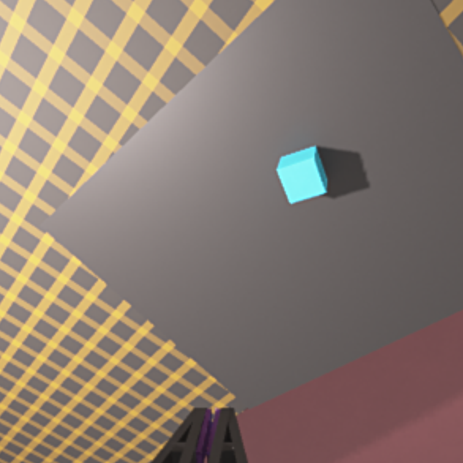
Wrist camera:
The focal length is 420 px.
**Guess how far the block is from the lens. Answer in metres. Answer in JSON.**
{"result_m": 0.34}

**by how far is the block above or below the gripper axis in the wrist cam image
Answer in metres. Answer in JSON. Count down as positive.**
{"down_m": -0.02}

**how far is the block off the gripper centerline, left or right, in metres? Answer in JSON. Count right as positive.**
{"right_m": 0.03}

**Tell me the end-effector-frame translation to the point at (364, 48). Answer in metres. Answer in JSON. Use signs: + is right and down and forward.**
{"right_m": 0.08, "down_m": -0.12, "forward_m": 0.26}

**In this image, how far are the gripper's fingertips from the point at (433, 106), in metres? Answer in JSON.**
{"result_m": 0.30}

